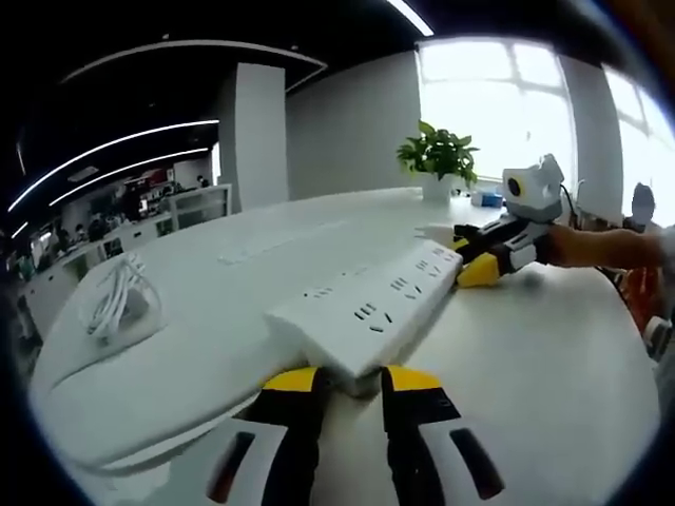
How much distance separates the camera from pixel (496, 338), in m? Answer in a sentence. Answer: The picture puts pixel (496, 338) at a depth of 0.14 m.
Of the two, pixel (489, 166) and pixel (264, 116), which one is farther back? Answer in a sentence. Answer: Of pixel (489, 166) and pixel (264, 116), the camera is farther from pixel (264, 116).
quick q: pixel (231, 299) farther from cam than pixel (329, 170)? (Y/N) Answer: N
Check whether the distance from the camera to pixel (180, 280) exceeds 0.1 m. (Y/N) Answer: Y
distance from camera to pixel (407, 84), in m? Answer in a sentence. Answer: The distance between the lens and pixel (407, 84) is 1.86 m.
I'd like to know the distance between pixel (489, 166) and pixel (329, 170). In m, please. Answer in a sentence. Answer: Pixel (489, 166) and pixel (329, 170) sit about 2.06 m from each other.
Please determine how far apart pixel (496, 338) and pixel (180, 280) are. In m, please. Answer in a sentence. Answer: distance from pixel (496, 338) to pixel (180, 280) is roughly 0.39 m
